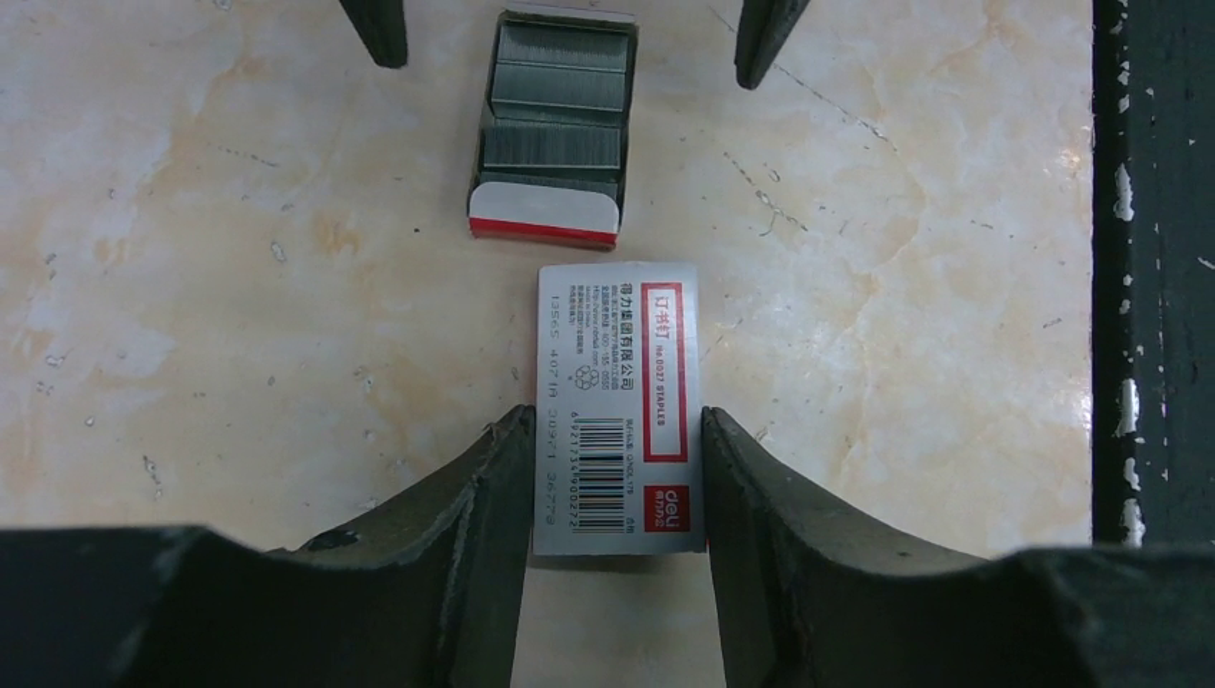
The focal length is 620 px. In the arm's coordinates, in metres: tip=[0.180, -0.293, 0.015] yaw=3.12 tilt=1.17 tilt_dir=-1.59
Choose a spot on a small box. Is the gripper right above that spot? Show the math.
Small box: at (618, 379)
Spot straight below the gripper: (617, 424)
Gap right in the image ≈ 0.000 m
Gap up in the image ≈ 0.010 m
Image right, in the arm's axes = (cos(yaw), sin(yaw)) = (cos(3.12), sin(3.12)) = (-1.000, 0.022)
Image up, in the arm's axes = (-sin(yaw), cos(yaw)) = (-0.022, -1.000)
Move = gap right × image right + gap up × image up = 0.000 × (-1.000, 0.022) + 0.010 × (-0.022, -1.000) = (0.000, -0.010) m
Goal = tip + move = (0.180, -0.293) + (0.000, -0.010) = (0.180, -0.303) m
Length of the move = √(0.000² + (-0.010)²) = 0.010 m
Lined up (within 0.02 m)? 0.010 < 0.02, so yes
